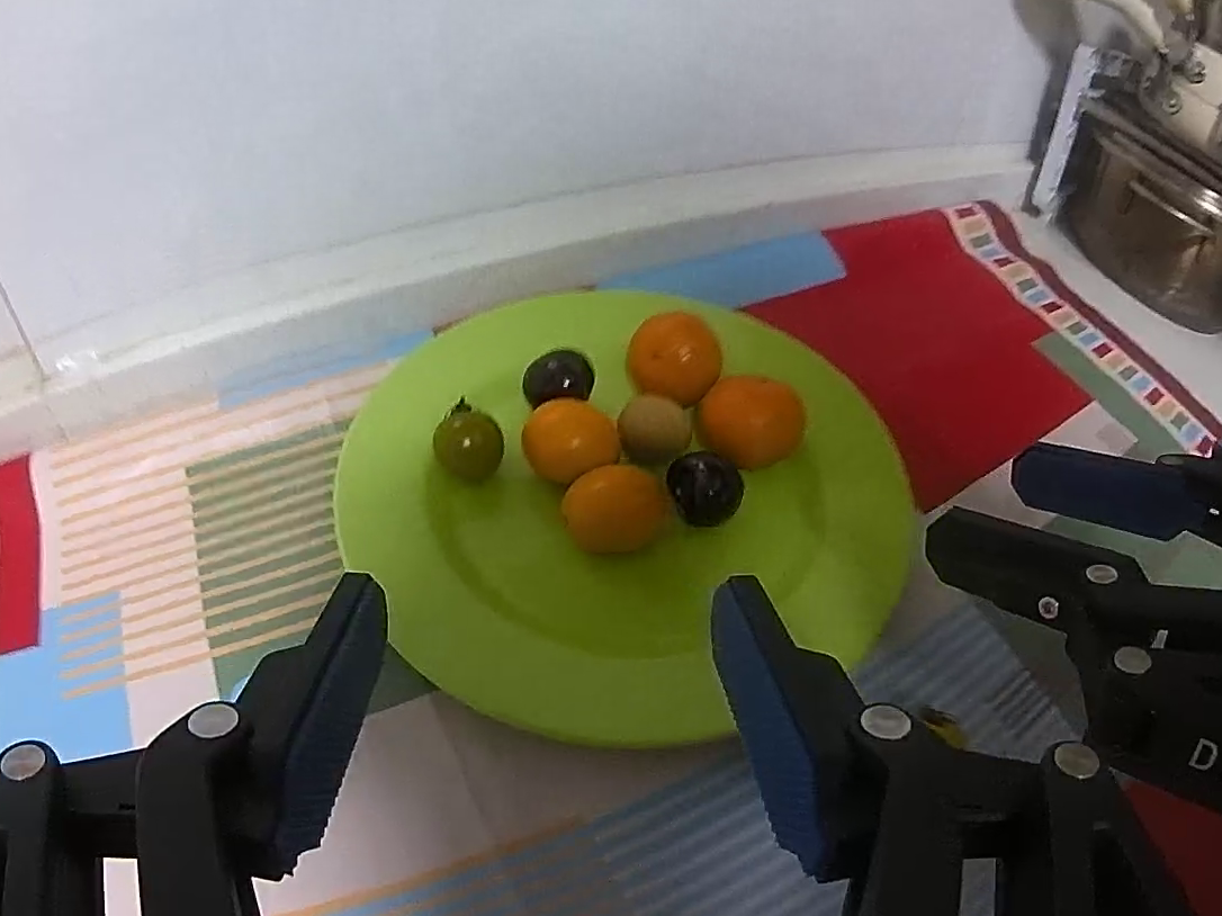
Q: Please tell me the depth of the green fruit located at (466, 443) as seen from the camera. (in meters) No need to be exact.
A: 0.25 m.
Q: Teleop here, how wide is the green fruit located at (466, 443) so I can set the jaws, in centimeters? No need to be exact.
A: 3 cm.
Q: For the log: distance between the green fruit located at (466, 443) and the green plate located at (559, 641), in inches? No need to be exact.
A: 3 in.
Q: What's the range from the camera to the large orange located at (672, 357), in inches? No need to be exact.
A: 11 in.
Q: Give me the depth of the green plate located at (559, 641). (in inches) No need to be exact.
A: 8 in.
